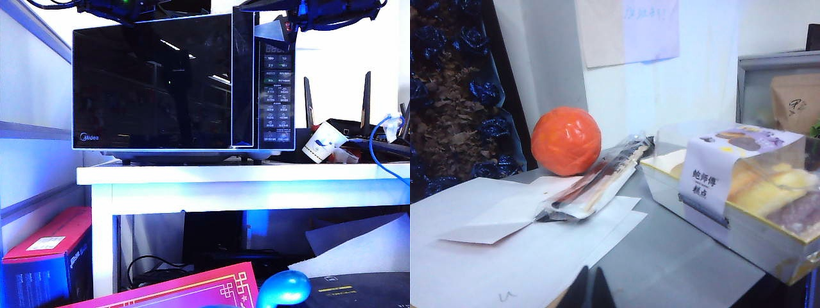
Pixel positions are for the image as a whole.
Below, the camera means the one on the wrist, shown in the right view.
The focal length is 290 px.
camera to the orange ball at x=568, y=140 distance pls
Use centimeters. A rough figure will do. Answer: 29
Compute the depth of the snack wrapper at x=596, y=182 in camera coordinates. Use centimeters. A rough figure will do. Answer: 28
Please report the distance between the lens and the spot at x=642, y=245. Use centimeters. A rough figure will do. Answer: 19
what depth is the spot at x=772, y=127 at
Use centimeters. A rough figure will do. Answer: 106
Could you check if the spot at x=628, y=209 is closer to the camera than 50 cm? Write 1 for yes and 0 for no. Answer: 1
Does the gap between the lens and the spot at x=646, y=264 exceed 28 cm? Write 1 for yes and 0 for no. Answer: 0
